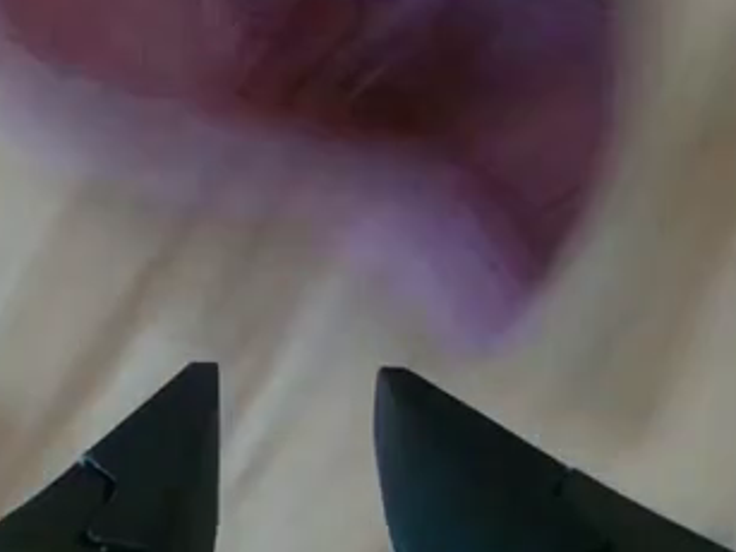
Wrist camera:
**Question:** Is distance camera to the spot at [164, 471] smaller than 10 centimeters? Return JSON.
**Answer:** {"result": true}

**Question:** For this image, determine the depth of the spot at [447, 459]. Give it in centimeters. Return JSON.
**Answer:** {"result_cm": 8.1}

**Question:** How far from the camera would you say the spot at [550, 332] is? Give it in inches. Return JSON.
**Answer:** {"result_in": 11.5}

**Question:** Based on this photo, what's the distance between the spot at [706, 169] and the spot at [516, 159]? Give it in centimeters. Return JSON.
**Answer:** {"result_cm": 7.5}

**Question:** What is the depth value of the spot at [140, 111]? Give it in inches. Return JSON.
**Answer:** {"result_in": 10.2}

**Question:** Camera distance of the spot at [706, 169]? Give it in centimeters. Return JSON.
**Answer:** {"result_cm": 31.3}

